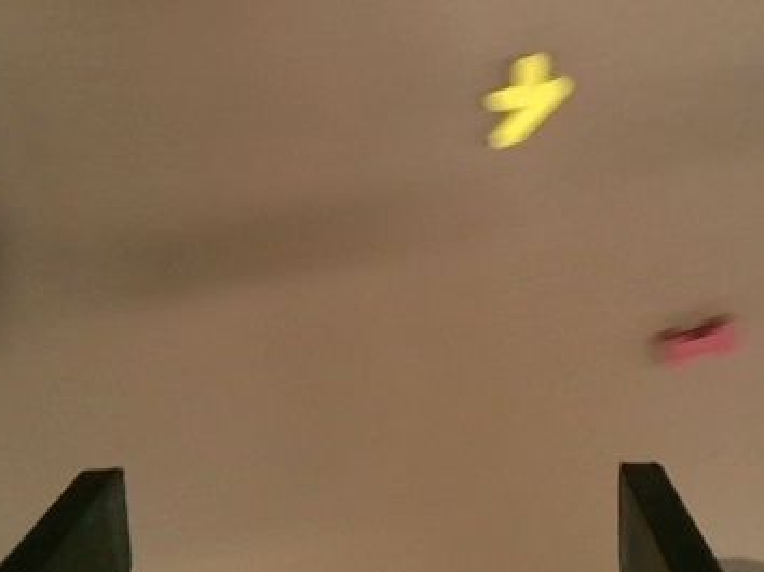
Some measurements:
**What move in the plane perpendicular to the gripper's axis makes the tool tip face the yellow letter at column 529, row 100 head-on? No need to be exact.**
right 2 inches, up 3 inches

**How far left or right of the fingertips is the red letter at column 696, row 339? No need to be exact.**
right 5 inches

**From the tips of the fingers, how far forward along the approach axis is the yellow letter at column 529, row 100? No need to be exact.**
7 inches

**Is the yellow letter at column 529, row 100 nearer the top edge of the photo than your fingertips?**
yes

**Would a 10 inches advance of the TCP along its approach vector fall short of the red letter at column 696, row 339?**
no

